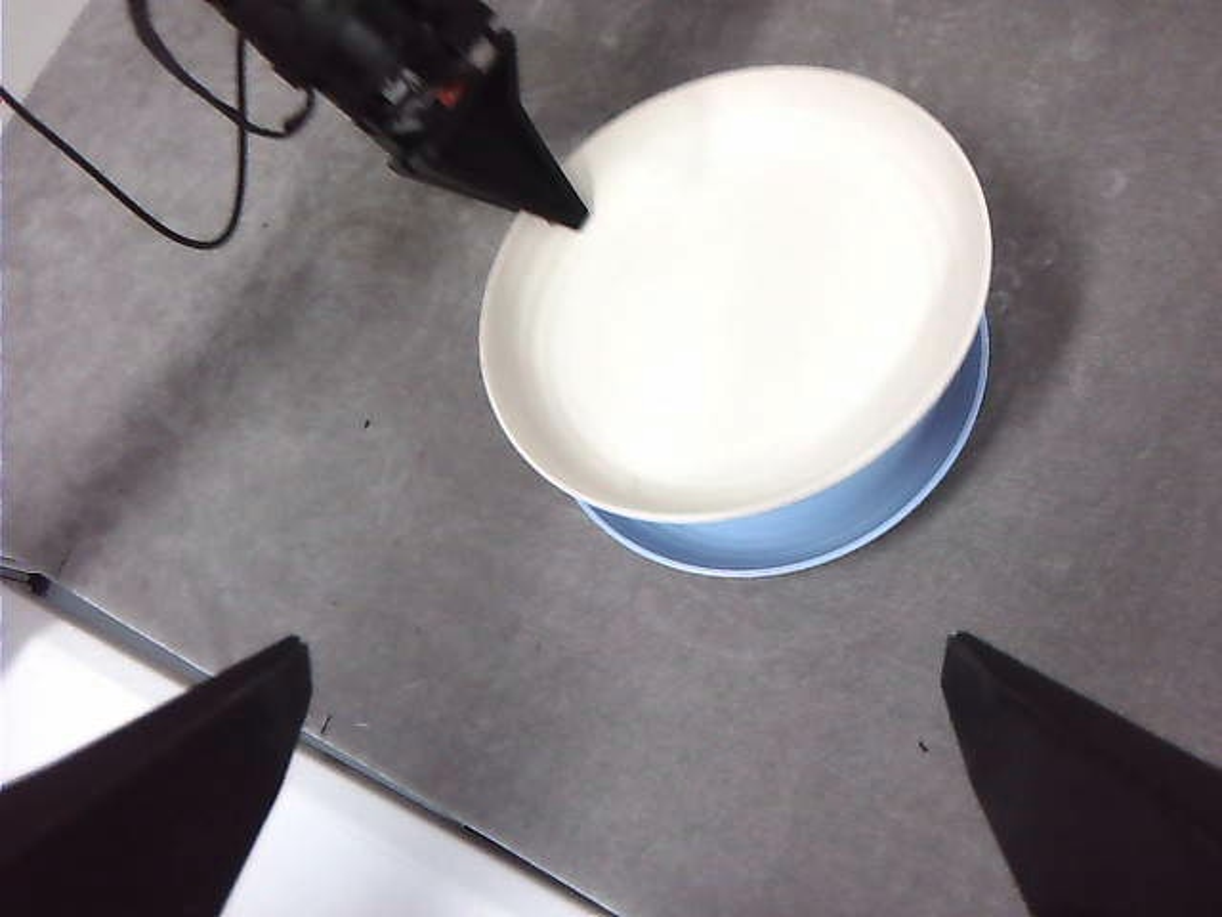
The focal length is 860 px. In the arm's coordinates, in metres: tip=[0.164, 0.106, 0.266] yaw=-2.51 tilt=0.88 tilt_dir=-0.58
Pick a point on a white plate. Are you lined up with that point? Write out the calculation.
White plate: at (745, 287)
Going straight down, the gripper lands at: (867, 790)
Offset right in the picture ≈ -0.022 m
Offset up in the picture ≈ 0.197 m
Picture right, in the arm's axes = (cos(yaw), sin(yaw)) = (cos(-2.51), sin(-2.51)) = (-0.807, -0.590)
Picture up, in the arm's axes = (-sin(yaw), cos(yaw)) = (0.590, -0.807)
Move = offset right × picture right + offset up × picture up = -0.022 × (-0.807, -0.590) + 0.197 × (0.590, -0.807) = (0.134, -0.146) m
Target = tip + move = (0.164, 0.106) + (0.134, -0.146) = (0.298, -0.040) m
Distance to move = √(0.134² + (-0.146)²) = 0.198 m
Lined up (within 0.02 m)? 0.198 ≥ 0.02, so no
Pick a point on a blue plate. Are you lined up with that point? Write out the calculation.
Blue plate: at (764, 545)
Going straight down, the gripper lands at: (867, 790)
Offset right in the picture ≈ -0.030 m
Offset up in the picture ≈ 0.095 m
Picture right, in the arm's axes = (cos(yaw), sin(yaw)) = (cos(-2.51), sin(-2.51)) = (-0.807, -0.590)
Picture up, in the arm's axes = (-sin(yaw), cos(yaw)) = (0.590, -0.807)
Move = offset right × picture right + offset up × picture up = -0.030 × (-0.807, -0.590) + 0.095 × (0.590, -0.807) = (0.080, -0.059) m
Target = tip + move = (0.164, 0.106) + (0.080, -0.059) = (0.244, 0.047) m
Distance to move = √(0.080² + (-0.059)²) = 0.099 m
Lined up (within 0.02 m)? 0.099 ≥ 0.02, so no
